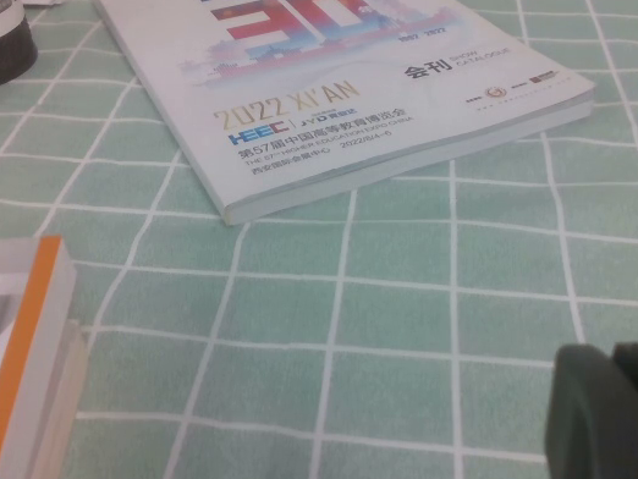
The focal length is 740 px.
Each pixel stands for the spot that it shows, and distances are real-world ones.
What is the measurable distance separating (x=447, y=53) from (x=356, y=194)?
0.470 feet

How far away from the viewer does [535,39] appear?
500mm

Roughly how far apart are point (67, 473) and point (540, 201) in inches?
9.63

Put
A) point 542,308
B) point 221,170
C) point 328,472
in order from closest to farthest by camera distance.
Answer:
1. point 328,472
2. point 542,308
3. point 221,170

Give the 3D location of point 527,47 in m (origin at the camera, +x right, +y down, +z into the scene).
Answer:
(0.128, -0.119, 0.463)

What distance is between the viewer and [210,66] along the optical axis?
0.456 metres

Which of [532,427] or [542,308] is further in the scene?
[542,308]

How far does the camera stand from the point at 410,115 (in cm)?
40.6

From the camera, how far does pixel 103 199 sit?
0.372 m

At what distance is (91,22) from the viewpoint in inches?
20.96

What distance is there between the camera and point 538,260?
330 mm

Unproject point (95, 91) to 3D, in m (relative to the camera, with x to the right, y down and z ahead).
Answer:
(-0.137, -0.091, 0.457)

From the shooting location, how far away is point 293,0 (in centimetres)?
52.8

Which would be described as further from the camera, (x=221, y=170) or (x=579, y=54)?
(x=579, y=54)

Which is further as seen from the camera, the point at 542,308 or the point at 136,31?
the point at 136,31

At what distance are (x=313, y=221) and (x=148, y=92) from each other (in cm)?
15.6

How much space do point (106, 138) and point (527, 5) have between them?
0.317 meters

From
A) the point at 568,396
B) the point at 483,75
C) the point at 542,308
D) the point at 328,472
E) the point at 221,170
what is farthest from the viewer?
the point at 483,75

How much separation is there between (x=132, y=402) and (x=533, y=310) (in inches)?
6.46

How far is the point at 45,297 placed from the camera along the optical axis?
0.256 meters

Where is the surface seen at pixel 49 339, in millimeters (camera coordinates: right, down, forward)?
(-92, 34, 253)

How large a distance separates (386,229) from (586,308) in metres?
0.095

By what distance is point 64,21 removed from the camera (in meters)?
0.535
